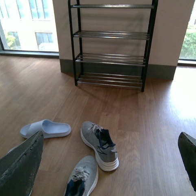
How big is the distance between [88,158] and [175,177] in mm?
342

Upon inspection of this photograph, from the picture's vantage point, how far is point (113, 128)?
839mm

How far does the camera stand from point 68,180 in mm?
594

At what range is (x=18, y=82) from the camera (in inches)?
49.84

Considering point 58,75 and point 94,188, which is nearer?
point 94,188

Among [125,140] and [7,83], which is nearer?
[125,140]

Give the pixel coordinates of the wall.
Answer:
[171, 33]

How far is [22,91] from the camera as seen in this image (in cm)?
115.2

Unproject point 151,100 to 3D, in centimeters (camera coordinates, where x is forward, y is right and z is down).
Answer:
(105.6, 34.6, 2.0)

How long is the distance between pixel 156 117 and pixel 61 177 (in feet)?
1.93

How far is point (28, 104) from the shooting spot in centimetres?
101.5

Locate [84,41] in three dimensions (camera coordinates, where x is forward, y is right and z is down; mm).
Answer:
(1293, -108, -446)

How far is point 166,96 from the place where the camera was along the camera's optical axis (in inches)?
43.32

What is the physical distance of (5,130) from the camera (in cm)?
83.1

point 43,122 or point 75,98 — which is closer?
point 43,122

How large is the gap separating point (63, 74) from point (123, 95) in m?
0.57

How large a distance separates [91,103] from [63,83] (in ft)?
1.15

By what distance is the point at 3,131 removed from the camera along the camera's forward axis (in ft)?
2.71
